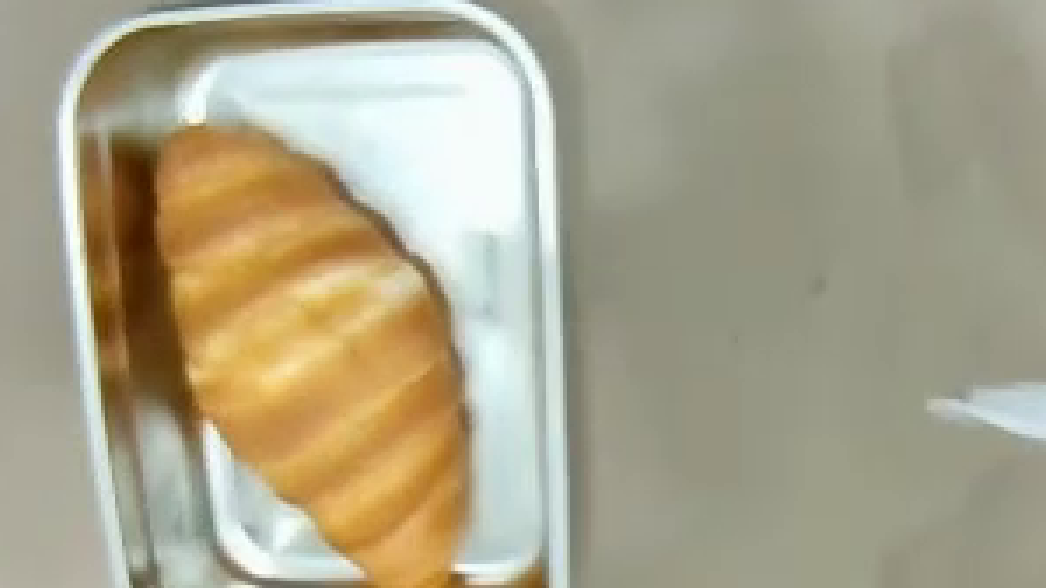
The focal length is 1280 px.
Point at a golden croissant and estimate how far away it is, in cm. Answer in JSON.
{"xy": [313, 323], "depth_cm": 32.1}
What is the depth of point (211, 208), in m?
0.323
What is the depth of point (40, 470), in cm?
38.1
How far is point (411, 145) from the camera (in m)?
0.350
